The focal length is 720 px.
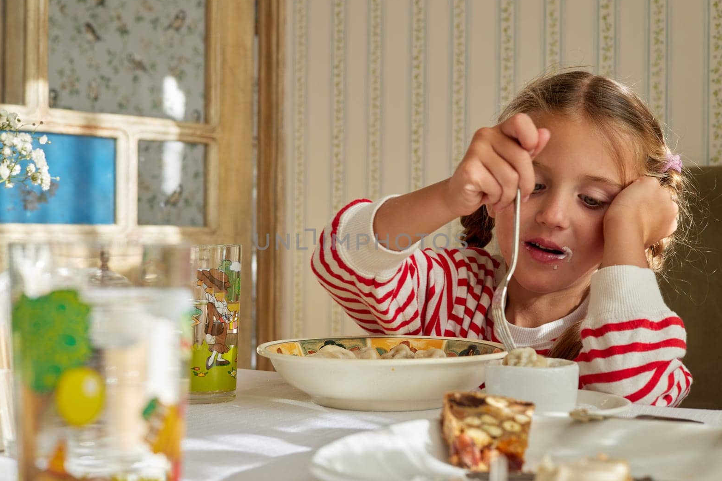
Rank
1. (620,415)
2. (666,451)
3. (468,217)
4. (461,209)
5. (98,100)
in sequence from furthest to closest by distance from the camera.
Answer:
1. (98,100)
2. (468,217)
3. (461,209)
4. (620,415)
5. (666,451)

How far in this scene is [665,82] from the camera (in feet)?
6.03

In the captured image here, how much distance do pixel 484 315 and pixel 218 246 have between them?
0.62 metres

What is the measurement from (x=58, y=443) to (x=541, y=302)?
3.27 feet

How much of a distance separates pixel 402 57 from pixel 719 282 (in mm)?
1297

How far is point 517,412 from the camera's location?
1.27 ft

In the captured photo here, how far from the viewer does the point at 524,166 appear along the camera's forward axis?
2.30ft

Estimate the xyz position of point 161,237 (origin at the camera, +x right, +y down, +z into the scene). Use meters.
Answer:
(-0.63, -0.01, 2.25)

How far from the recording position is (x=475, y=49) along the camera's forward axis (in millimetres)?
2205

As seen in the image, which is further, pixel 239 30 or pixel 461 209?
pixel 239 30

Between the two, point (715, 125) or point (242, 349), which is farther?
point (242, 349)

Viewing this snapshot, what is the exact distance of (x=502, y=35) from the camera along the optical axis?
7.04 feet

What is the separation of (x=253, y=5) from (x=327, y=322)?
114cm

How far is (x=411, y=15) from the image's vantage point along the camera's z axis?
2.34 metres

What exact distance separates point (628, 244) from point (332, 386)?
0.53m

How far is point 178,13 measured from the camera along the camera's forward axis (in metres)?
2.34

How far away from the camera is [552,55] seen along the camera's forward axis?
204 centimetres

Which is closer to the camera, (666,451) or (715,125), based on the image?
(666,451)

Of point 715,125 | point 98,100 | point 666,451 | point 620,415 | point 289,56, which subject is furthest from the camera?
point 289,56

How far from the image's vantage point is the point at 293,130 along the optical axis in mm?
2579

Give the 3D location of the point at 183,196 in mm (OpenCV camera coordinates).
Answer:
(-582, -144, 2360)

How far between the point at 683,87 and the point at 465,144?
641mm

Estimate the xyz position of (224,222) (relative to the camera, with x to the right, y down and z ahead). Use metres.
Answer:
(-0.47, -0.06, 2.44)
